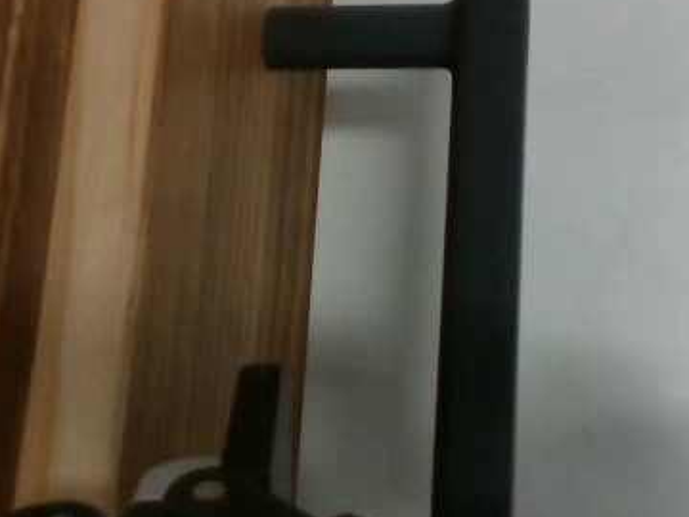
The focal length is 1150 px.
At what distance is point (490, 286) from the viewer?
0.225 metres

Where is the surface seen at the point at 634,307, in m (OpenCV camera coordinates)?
(0.066, 0.011, 0.264)

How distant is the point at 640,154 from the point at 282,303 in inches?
3.64

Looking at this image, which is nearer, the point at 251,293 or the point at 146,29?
the point at 146,29

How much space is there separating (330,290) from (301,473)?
1.75 inches

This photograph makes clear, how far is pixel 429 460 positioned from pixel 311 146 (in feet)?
0.262

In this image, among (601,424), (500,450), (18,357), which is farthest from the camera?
(601,424)

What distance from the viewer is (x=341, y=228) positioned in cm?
28.6

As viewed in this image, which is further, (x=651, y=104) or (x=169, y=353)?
(x=651, y=104)

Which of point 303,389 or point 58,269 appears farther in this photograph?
point 303,389

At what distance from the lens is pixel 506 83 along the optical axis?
0.764ft

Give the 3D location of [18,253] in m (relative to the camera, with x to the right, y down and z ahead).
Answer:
(-0.044, -0.001, 0.157)

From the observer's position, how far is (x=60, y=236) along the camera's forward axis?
0.511 ft

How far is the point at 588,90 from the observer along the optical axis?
0.918ft

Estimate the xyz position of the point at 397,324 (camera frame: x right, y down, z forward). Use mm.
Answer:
(13, 16, 276)

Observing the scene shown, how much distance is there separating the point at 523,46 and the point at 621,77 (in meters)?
0.054

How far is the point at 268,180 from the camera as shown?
0.762 ft

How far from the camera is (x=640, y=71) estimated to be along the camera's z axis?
27.8 centimetres

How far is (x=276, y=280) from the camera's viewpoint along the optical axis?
0.800 feet

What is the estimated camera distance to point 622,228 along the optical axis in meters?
0.269

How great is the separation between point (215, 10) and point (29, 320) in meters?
0.063

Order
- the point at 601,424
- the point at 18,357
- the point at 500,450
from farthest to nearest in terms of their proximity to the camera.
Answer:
1. the point at 601,424
2. the point at 500,450
3. the point at 18,357

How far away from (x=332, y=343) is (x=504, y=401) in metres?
0.068
